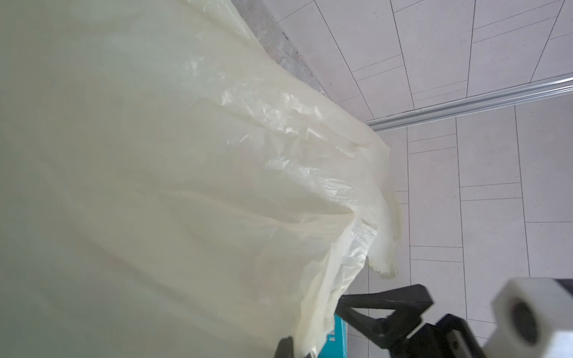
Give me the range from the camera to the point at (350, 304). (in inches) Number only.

8.7

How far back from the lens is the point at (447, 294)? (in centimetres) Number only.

65.4

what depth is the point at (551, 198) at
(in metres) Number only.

0.600

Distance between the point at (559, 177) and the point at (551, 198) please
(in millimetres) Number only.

54

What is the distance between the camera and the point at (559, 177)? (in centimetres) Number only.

60.5

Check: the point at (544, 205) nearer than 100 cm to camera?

yes

